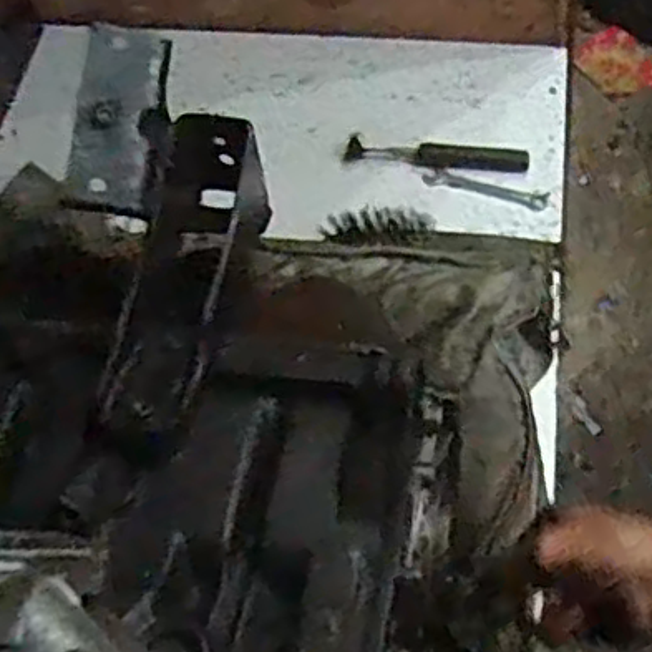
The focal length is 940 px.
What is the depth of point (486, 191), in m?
0.874
